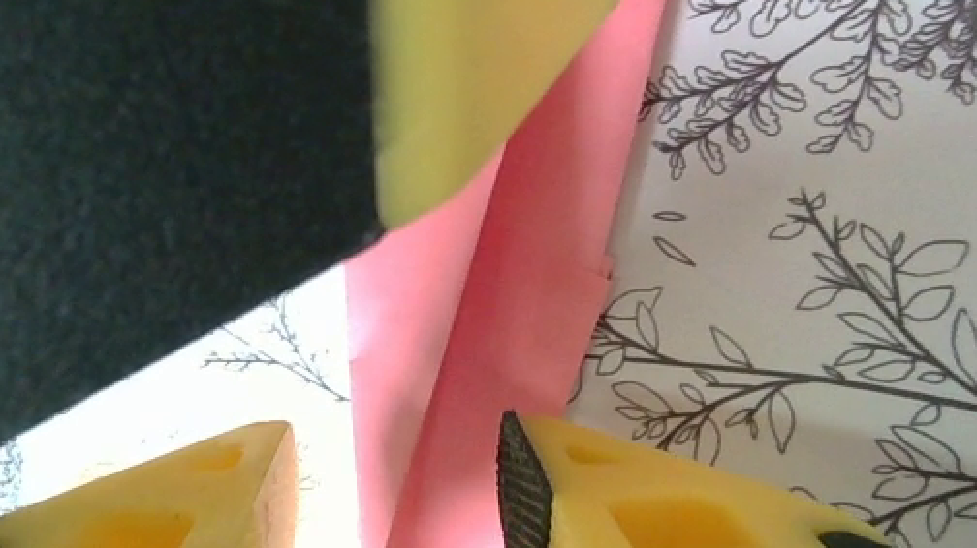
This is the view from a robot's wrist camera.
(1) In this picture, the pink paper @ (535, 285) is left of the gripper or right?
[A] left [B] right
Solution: B
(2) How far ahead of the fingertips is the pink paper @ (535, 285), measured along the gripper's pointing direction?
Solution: 1.9 centimeters
